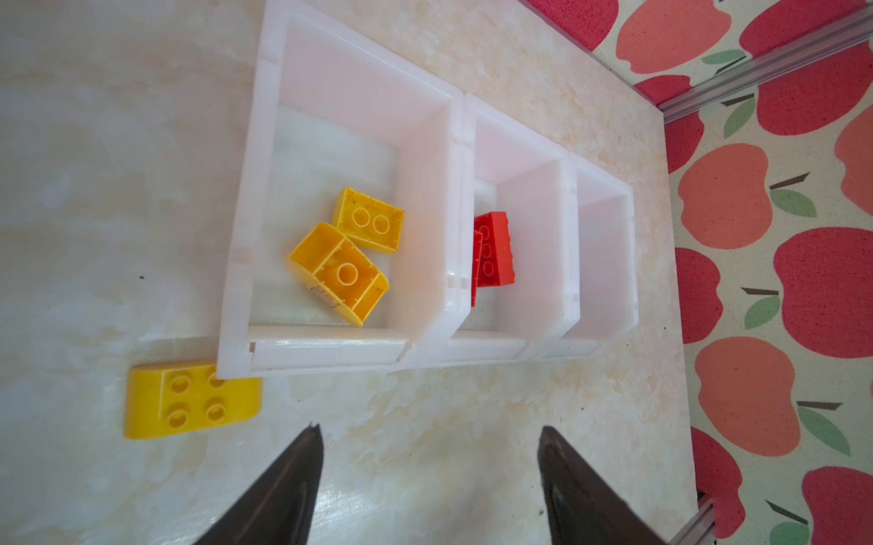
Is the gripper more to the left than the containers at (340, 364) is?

No

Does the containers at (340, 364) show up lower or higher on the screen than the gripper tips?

Higher

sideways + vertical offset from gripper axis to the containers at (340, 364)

Left by 5.5 cm, then down by 5.0 cm

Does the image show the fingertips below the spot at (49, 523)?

No

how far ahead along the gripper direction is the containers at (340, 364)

8.6 cm

